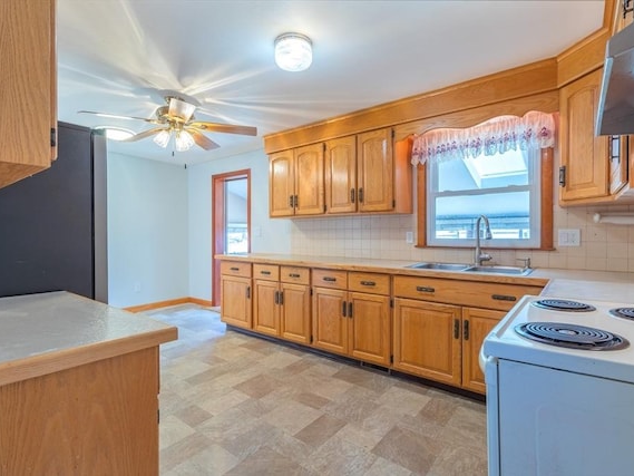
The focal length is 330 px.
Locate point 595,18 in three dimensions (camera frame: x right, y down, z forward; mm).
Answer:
(1471, -1158, 1683)

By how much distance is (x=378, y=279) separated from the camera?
8.63 feet

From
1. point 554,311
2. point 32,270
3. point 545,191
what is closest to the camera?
point 554,311

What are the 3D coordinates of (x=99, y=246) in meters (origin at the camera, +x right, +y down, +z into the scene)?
(-1.06, 0.04, 1.64)

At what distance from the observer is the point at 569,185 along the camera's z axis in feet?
6.66

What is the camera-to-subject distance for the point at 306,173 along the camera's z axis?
351cm

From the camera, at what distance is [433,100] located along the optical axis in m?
2.60

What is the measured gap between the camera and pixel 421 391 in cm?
236

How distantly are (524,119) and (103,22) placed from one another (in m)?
2.76

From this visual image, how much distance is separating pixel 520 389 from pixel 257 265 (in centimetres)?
293

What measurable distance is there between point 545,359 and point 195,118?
3273mm

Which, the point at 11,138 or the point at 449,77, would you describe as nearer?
the point at 11,138

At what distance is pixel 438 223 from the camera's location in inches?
116

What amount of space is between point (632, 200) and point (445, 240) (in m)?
1.30

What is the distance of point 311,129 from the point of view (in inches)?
136

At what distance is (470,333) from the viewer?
217cm

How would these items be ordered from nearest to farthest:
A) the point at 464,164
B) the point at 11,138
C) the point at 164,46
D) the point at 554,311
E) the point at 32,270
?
the point at 11,138, the point at 554,311, the point at 32,270, the point at 164,46, the point at 464,164

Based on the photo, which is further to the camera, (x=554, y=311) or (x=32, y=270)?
(x=32, y=270)

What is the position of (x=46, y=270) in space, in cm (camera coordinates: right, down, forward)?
(-118, 14, 148)

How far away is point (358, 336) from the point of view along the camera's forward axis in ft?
9.03

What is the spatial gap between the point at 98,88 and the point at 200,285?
3.31 metres

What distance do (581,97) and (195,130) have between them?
281 cm

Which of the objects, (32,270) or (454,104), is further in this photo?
(454,104)
